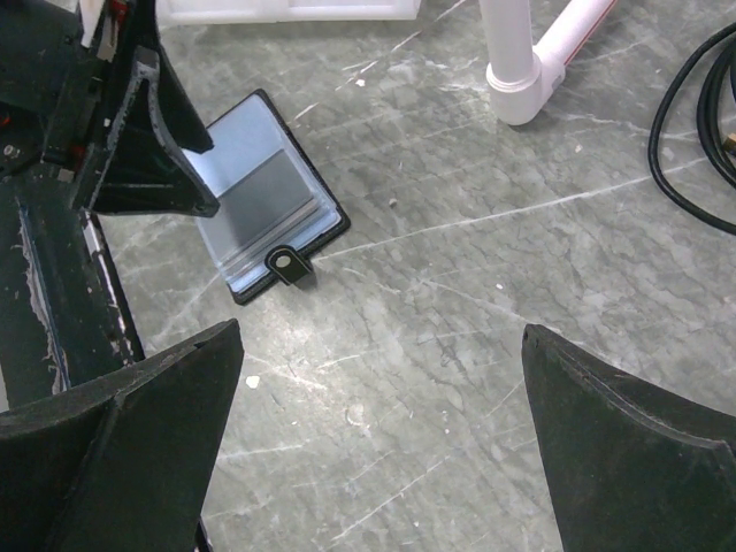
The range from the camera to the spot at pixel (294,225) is 365 millimetres.
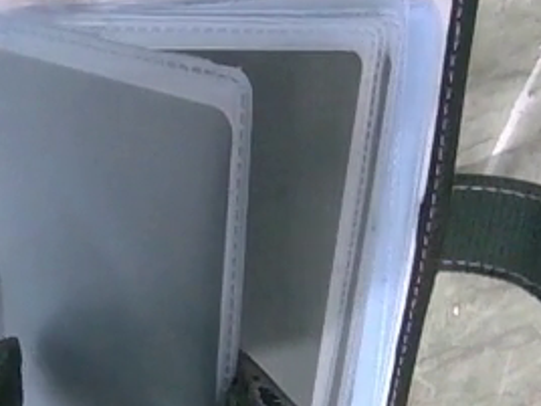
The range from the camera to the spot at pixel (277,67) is 143 millimetres.
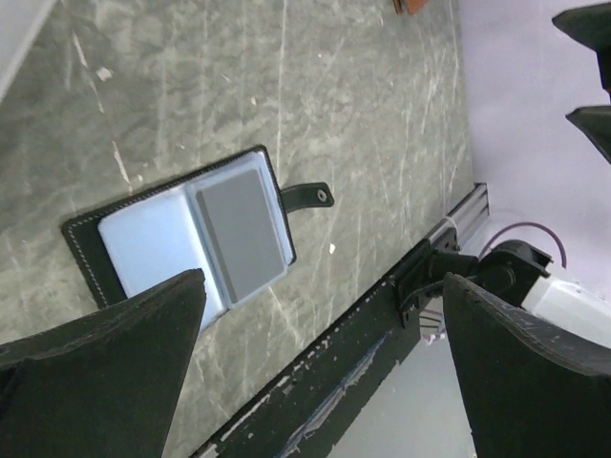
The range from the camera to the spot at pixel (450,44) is 609 millimetres.
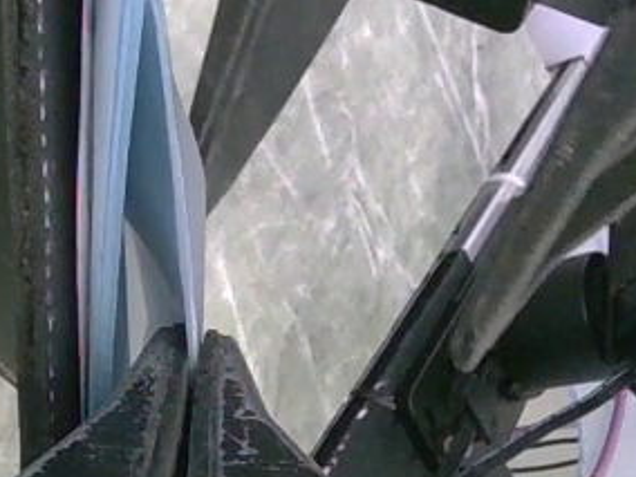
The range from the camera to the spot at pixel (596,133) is 154 millimetres.
